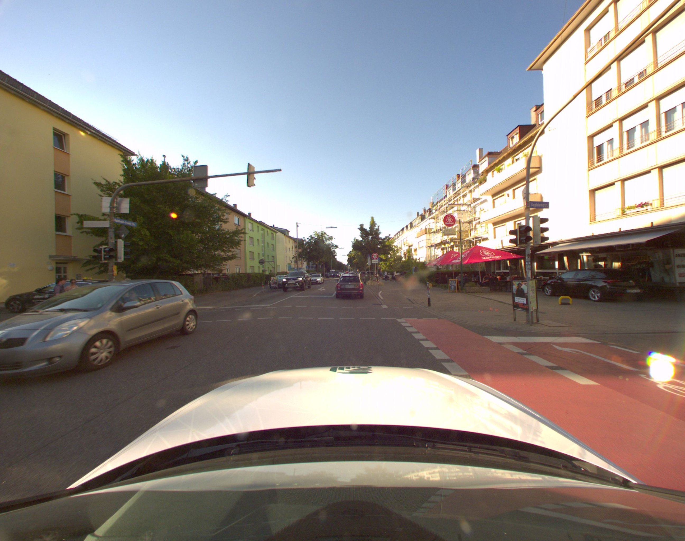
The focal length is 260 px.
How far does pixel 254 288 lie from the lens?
90.5ft

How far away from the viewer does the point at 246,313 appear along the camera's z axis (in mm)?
10050

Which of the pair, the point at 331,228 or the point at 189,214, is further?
the point at 331,228

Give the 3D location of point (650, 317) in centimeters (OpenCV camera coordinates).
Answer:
(919, 145, 777)

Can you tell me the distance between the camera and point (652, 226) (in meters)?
9.66

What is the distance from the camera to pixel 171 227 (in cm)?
1828

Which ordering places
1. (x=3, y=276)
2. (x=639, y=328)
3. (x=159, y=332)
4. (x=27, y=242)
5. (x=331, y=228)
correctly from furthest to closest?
(x=331, y=228), (x=27, y=242), (x=3, y=276), (x=639, y=328), (x=159, y=332)

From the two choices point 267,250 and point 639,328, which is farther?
point 267,250

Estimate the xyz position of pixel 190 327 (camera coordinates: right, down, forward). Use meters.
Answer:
(-4.64, 1.71, 7.59)

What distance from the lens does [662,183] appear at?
34.3ft

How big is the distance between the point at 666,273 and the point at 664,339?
8.52 metres

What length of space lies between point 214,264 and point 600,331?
74.1 ft

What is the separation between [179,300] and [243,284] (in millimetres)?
21873

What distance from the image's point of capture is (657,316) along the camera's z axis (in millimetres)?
7827

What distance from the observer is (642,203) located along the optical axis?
1099 cm

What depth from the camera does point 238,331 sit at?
6677 mm

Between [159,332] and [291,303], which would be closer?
[159,332]

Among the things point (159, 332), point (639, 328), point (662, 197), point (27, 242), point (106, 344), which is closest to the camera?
point (106, 344)

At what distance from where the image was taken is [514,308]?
308 inches

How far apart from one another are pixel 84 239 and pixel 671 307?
1249 inches

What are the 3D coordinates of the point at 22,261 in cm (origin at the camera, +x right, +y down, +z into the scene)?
(-1863, -40, 1470)

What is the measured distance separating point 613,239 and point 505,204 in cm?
1116

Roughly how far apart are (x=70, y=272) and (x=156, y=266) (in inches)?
223
